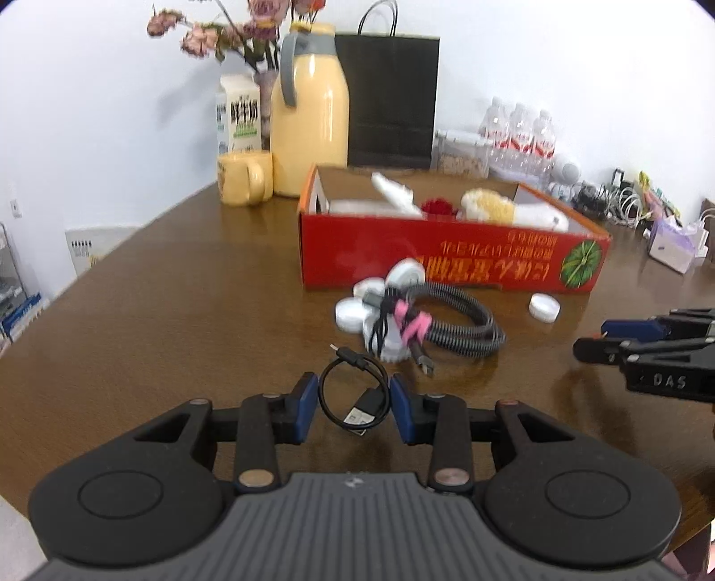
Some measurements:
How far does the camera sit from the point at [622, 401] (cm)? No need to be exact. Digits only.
18
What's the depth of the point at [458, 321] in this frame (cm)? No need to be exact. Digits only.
26
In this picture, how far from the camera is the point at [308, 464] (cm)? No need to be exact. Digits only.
16
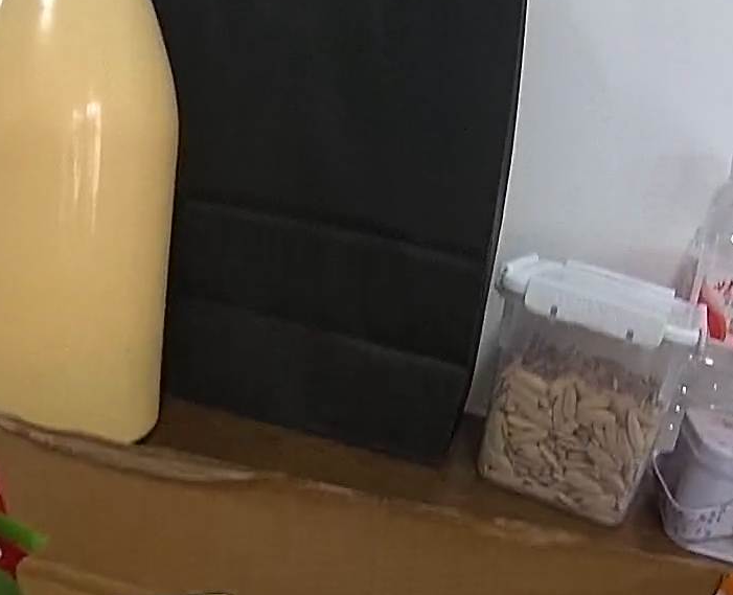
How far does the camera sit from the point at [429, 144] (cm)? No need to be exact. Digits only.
43
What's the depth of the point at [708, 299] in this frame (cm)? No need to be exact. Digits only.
47
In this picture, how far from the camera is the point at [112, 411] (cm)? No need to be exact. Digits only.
39
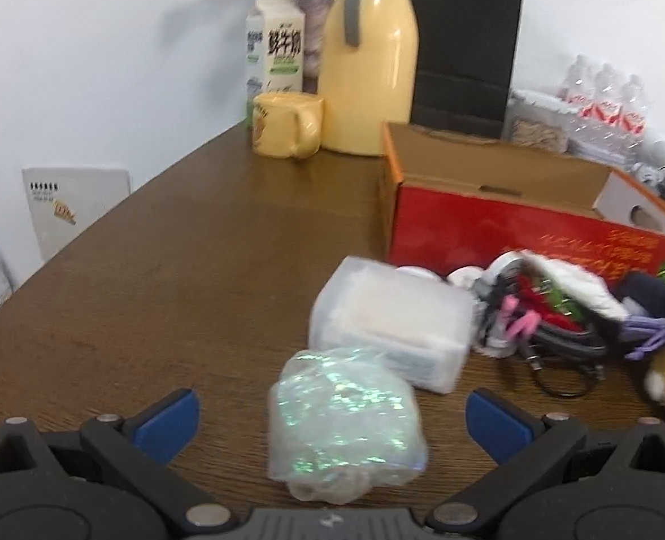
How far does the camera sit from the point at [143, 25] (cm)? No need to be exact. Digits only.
75
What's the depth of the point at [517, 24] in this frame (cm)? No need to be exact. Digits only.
55
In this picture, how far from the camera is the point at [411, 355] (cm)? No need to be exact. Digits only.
21
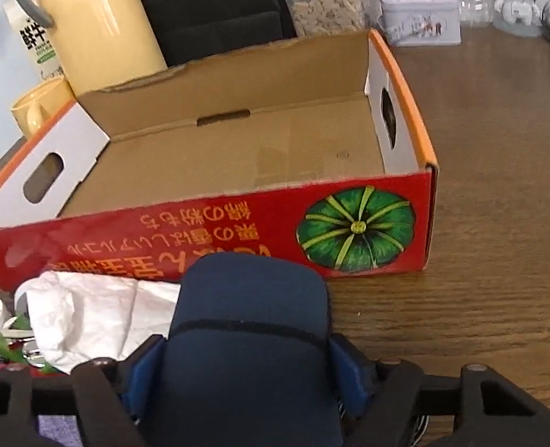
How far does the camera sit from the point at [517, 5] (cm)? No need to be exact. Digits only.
45
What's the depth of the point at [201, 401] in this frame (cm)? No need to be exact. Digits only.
10
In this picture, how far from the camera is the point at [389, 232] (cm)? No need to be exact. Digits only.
19
